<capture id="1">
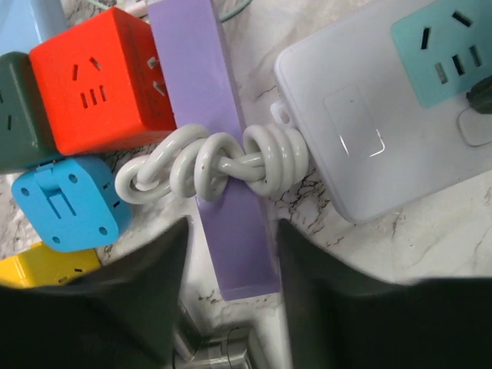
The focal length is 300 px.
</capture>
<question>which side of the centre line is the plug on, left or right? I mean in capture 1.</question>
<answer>left</answer>
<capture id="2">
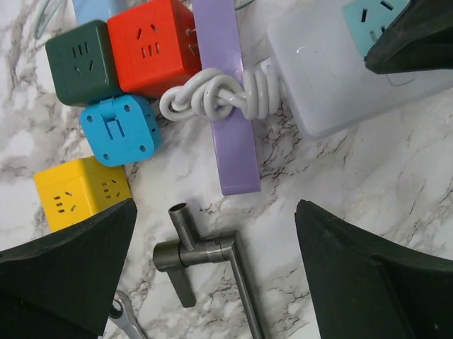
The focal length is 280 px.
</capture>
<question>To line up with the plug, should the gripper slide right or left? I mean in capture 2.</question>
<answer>left</answer>
